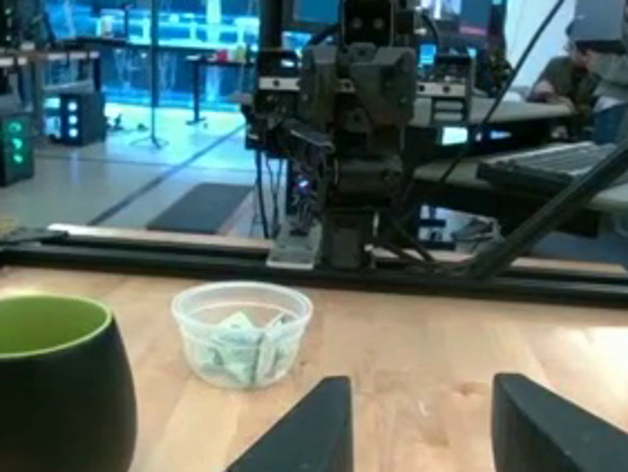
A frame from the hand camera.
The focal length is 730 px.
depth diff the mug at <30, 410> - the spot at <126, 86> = -574.2 cm
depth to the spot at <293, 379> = 55.0 cm
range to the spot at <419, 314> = 70.1 cm
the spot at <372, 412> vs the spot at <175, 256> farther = the spot at <175, 256>
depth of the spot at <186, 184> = 544.8 cm
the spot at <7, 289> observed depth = 70.6 cm
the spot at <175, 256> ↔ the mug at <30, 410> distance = 46.9 cm
